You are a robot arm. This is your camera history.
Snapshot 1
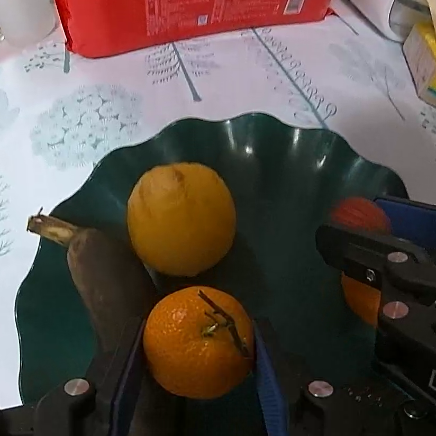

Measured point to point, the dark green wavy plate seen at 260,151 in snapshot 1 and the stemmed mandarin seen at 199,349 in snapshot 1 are 5.2 in apart.
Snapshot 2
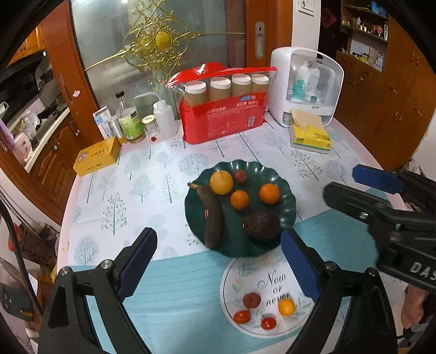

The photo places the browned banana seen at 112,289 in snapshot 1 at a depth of 5.5 in.
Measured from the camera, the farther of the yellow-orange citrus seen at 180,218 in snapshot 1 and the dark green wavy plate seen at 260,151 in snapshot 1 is the dark green wavy plate.
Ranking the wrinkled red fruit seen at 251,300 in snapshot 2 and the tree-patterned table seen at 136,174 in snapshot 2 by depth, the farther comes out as the tree-patterned table.
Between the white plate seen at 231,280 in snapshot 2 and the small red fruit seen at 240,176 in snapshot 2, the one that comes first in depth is the white plate.
